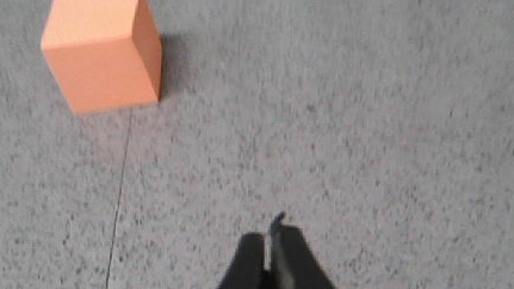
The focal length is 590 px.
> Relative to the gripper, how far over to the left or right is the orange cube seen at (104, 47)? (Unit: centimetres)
The horizontal offset in the image from the tool tip to the orange cube seen at (104, 47) is 10.4 cm left.
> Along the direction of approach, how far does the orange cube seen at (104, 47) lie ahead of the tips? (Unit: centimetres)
Moving straight along its axis, the tool tip reaches the level of the orange cube seen at (104, 47) after 26.6 cm.
